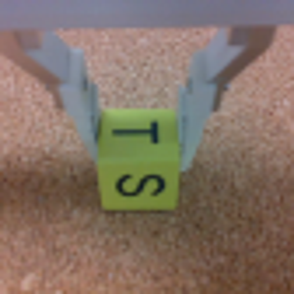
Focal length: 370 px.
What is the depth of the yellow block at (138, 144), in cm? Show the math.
Actual size: about 4.7 cm
Opposite edges: (138, 110), (138, 208)
Size in pixels = 208 - 110 = 98 px
Distance from the camera = focal length * actual size / size in pixels = 370 * 4.7 / 98 = 17.7 cm
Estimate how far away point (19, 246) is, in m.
0.16
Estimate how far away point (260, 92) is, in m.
0.24
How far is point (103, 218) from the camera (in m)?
0.17
